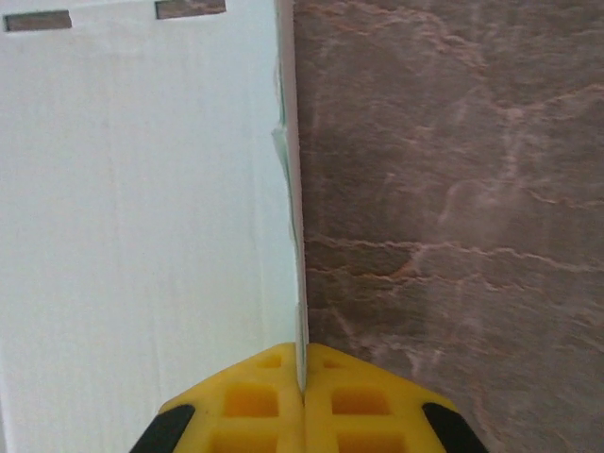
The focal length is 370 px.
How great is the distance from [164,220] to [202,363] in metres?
0.046

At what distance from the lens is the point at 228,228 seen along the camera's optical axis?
107 mm

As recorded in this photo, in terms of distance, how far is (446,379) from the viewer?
4.38 inches

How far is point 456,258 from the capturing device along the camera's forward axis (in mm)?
105

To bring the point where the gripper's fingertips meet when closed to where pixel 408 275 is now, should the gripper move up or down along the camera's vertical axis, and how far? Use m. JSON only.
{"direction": "up", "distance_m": 0.020}

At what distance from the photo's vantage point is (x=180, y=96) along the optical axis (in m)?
0.103

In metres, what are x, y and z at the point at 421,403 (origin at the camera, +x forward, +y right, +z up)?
(0.063, 0.020, -0.031)

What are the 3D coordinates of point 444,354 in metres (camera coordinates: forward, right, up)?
(0.110, 0.041, -0.039)

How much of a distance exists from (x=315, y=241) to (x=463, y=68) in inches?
2.43

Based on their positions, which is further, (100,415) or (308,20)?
(100,415)

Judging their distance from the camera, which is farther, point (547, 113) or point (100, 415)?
point (100, 415)

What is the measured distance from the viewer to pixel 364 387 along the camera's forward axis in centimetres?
7.1

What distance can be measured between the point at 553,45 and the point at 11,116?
0.501 feet

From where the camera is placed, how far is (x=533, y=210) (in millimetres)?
102

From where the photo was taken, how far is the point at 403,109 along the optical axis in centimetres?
10.0

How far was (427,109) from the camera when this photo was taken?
100 mm

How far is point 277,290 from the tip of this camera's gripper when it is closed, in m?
0.024

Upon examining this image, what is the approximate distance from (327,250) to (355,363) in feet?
0.121

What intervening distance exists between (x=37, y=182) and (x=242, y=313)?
0.073m

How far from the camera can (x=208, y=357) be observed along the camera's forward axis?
113mm

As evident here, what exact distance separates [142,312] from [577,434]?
0.448 ft

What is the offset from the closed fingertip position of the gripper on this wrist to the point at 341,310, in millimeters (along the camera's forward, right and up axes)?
(17, 10, 9)

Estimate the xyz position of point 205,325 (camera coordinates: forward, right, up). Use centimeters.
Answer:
(11.2, -3.1, -3.1)

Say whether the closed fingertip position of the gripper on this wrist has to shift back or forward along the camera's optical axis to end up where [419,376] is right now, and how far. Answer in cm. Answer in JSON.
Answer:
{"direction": "forward", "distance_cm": 1.8}
